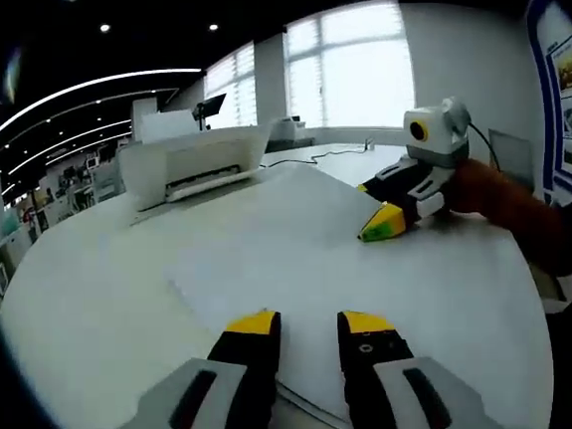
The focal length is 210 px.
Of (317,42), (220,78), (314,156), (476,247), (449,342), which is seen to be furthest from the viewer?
(220,78)

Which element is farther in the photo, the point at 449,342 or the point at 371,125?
the point at 371,125

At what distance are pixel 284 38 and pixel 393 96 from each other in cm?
187.9

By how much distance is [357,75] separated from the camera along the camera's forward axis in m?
1.97

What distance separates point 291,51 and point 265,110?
1.05 metres

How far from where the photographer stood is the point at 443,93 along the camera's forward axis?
142.5cm

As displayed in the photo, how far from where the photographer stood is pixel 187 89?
4.34 m

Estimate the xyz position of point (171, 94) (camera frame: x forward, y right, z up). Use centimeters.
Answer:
(461.1, -336.4, 340.3)

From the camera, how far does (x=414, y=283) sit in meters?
0.14

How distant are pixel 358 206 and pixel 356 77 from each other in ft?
8.24

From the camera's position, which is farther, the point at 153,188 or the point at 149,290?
the point at 153,188

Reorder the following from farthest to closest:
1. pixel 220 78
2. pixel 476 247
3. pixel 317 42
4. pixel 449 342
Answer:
pixel 220 78 → pixel 317 42 → pixel 476 247 → pixel 449 342

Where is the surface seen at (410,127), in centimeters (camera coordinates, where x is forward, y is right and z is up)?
(19.7, 14.2, 10.2)

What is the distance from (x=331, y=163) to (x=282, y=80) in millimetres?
2589

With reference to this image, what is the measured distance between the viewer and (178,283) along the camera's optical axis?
6.66 inches

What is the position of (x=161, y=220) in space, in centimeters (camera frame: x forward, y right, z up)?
(33.7, -23.0, -1.1)

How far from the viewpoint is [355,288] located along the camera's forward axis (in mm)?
146

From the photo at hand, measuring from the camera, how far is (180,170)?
1.549ft

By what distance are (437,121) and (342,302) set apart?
19.9 centimetres

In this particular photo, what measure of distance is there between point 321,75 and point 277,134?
101.4cm

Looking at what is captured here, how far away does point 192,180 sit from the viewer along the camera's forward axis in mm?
532

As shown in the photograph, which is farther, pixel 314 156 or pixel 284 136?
pixel 284 136

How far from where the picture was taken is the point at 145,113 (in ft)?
13.24
